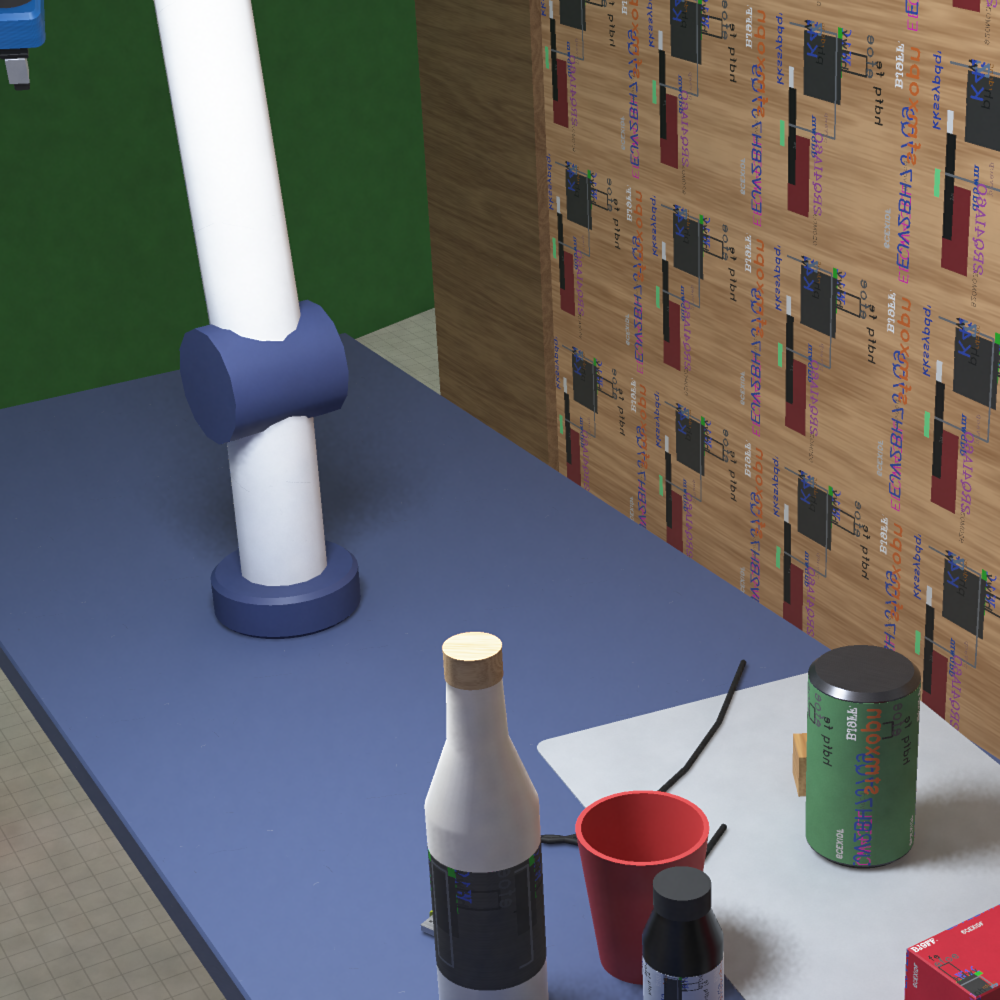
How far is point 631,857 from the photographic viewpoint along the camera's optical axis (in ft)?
3.773

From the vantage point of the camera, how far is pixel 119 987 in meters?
2.514

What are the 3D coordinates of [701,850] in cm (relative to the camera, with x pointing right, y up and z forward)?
(11.0, -19.1, 109.2)

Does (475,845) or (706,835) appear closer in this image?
(475,845)

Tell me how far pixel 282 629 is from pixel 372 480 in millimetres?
302

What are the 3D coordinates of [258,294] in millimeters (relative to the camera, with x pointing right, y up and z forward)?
(-173, 148, 1436)

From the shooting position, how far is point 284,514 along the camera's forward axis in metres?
1.499

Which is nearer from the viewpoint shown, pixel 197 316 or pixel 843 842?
pixel 843 842

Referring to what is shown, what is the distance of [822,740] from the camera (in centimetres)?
118.4

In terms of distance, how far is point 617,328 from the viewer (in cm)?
216.3

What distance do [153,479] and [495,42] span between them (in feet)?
6.656

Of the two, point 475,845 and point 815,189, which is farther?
point 815,189

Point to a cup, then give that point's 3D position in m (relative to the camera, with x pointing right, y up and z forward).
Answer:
(629, 883), at (0.070, -0.208, 1.083)

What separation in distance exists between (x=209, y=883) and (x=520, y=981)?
0.834 feet

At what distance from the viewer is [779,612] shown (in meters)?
2.010

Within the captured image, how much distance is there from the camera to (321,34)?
438.3cm

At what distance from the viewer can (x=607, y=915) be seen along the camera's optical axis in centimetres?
110.4

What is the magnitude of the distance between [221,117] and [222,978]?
593 millimetres
